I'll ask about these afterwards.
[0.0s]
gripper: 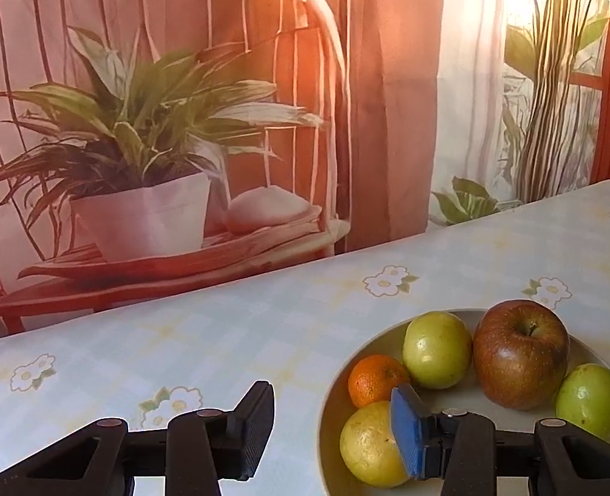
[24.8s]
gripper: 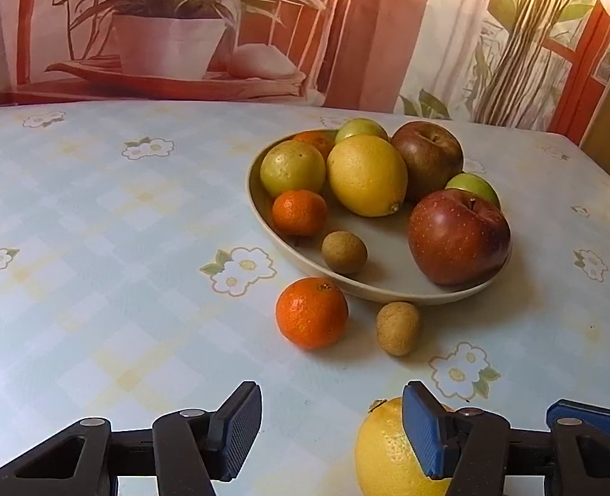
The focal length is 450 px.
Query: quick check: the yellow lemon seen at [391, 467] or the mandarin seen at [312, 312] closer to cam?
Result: yellow lemon
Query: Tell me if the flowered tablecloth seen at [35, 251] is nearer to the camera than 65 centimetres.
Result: yes
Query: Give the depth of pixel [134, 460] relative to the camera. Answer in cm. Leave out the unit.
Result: 8.6
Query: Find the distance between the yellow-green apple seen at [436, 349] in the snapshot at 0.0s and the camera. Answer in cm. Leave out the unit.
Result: 25.3
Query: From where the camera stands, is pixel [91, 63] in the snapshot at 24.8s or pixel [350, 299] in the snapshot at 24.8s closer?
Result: pixel [350, 299] in the snapshot at 24.8s
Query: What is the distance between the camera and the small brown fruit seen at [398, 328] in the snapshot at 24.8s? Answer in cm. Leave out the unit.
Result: 23.5
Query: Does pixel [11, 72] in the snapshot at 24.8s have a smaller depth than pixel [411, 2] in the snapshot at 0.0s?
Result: no
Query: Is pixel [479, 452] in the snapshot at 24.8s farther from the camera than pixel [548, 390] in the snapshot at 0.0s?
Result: no
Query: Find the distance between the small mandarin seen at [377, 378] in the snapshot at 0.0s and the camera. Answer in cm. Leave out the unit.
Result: 24.6
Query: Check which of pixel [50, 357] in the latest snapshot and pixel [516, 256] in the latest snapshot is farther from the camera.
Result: pixel [516, 256] in the latest snapshot
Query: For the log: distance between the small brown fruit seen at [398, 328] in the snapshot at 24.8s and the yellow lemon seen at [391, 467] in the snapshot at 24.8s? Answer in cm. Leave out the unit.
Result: 10.3
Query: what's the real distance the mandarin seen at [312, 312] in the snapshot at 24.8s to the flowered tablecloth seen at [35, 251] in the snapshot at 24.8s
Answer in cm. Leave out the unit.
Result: 18.6
